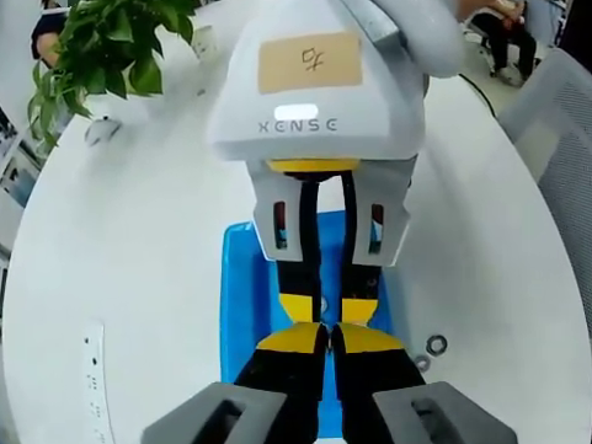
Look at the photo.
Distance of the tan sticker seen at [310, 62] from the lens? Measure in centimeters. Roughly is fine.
5 cm
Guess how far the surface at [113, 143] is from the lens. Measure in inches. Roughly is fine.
17 in
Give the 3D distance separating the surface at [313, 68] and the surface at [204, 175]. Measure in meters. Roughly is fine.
0.30 m
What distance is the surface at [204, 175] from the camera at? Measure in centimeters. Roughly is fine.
33 cm
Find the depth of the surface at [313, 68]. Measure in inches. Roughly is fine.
2 in
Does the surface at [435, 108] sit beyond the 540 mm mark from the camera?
No
